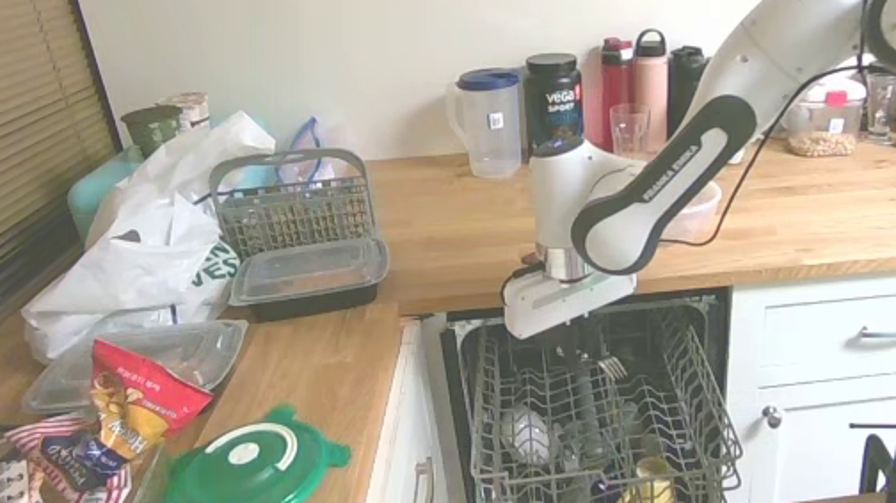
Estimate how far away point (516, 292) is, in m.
0.932
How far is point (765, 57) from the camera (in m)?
0.743
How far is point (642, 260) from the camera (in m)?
0.806
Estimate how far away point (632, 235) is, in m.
0.791
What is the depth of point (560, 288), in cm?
96.0
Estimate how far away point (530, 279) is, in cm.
94.3
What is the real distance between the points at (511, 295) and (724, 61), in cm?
40.7
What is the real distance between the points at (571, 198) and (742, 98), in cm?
25.1
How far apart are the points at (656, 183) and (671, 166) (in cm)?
2.5
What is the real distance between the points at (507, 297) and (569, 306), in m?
0.095
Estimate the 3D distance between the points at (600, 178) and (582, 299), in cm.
19.1
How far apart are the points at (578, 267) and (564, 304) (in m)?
0.071
